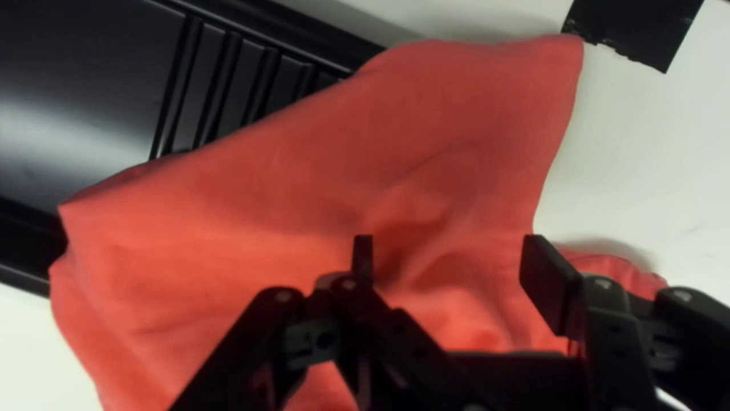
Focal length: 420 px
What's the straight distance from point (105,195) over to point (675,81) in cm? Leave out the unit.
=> 23.4
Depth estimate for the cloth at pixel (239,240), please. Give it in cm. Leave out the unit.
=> 16.1
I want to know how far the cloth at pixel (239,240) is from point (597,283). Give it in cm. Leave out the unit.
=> 12.3
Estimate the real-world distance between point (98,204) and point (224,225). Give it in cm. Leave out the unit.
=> 4.4
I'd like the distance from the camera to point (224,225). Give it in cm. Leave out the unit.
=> 15.7
